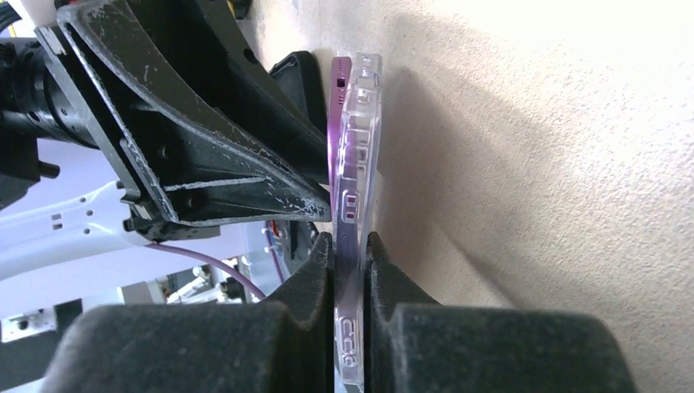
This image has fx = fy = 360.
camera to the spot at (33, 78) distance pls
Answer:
16.8 centimeters
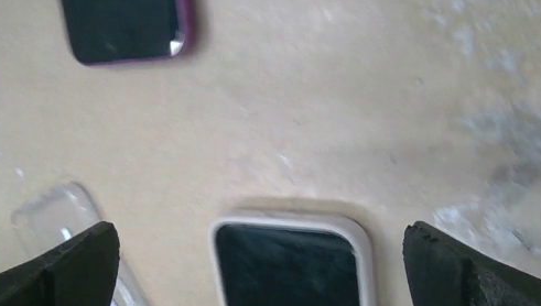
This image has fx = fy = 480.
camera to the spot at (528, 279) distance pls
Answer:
9.7 centimeters
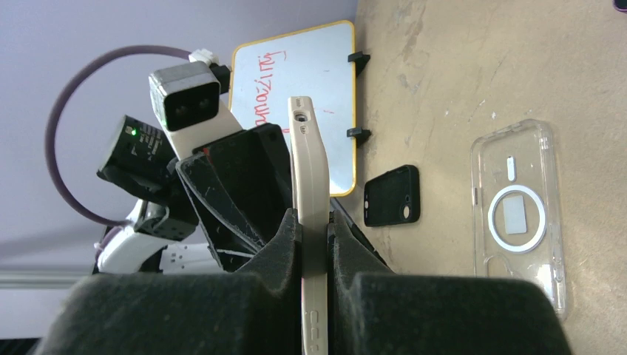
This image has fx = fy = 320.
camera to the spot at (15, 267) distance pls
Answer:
74.6 centimeters
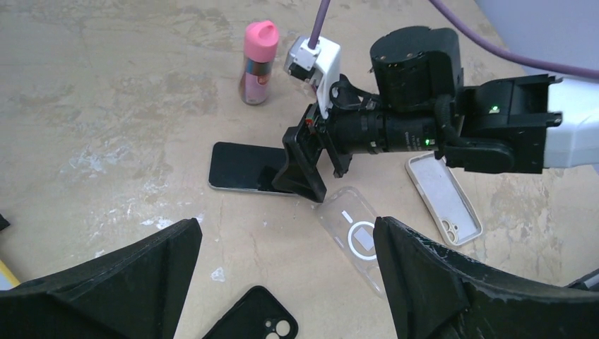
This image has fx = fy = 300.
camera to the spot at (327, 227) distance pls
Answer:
41.9 centimeters
